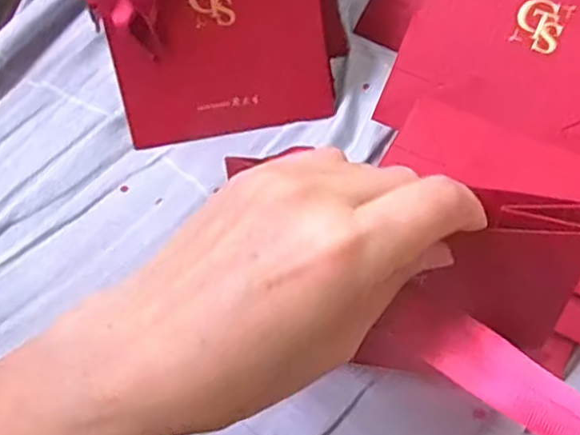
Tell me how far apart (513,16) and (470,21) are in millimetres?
25

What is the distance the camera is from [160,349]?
17.5 centimetres

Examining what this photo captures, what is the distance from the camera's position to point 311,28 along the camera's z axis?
402 mm

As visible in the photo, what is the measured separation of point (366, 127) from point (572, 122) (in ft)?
0.44

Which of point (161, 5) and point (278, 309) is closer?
point (278, 309)

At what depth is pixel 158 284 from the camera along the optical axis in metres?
0.18

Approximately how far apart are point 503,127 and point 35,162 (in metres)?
0.30

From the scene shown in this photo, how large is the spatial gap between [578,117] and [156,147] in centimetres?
26.4

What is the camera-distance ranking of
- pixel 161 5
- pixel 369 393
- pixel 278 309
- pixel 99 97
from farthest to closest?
pixel 99 97
pixel 161 5
pixel 369 393
pixel 278 309

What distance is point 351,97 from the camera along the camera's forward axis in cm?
42.6

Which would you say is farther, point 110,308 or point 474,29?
point 474,29

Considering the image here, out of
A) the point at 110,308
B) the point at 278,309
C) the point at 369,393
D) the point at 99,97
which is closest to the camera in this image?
the point at 278,309

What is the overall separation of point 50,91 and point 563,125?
0.35 meters

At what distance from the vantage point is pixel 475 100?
34.7 cm

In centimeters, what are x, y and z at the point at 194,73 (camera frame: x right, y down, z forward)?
(-6.4, -9.7, 40.3)

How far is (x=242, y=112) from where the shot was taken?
41.5 centimetres

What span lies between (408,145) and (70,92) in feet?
0.84

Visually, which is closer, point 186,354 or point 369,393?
point 186,354

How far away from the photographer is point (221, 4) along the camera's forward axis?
388mm

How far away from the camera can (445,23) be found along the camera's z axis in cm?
35.6

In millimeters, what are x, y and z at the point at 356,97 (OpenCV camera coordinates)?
(47, -86, 426)

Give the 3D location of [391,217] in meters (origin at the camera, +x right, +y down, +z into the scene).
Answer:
(0.028, 0.000, 0.169)

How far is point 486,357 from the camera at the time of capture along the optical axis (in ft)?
0.61
